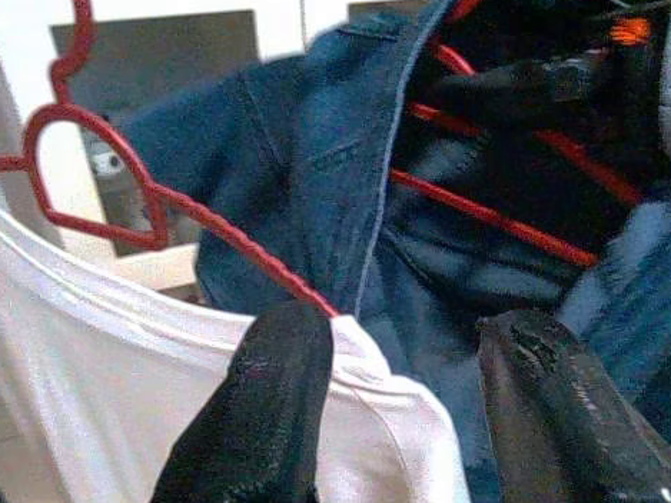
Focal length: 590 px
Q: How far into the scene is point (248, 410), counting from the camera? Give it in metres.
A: 0.069 metres.
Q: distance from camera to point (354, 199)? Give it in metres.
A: 0.262 metres.
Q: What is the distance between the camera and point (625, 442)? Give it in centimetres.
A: 6.1 centimetres.
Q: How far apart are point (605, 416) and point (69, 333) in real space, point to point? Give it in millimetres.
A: 283 millimetres.
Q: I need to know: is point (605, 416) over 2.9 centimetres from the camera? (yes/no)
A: Yes.
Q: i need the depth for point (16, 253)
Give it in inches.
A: 11.3 inches.
